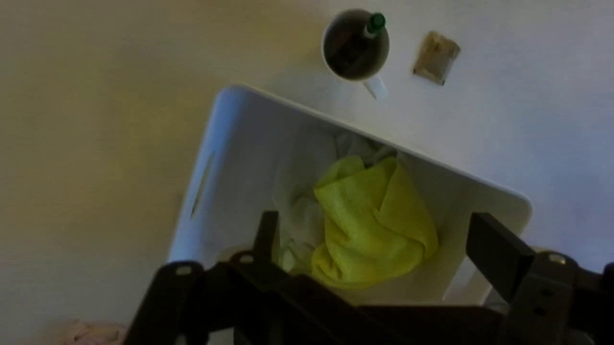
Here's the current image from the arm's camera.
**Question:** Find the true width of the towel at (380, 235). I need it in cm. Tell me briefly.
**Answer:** 16.6 centimetres or so.

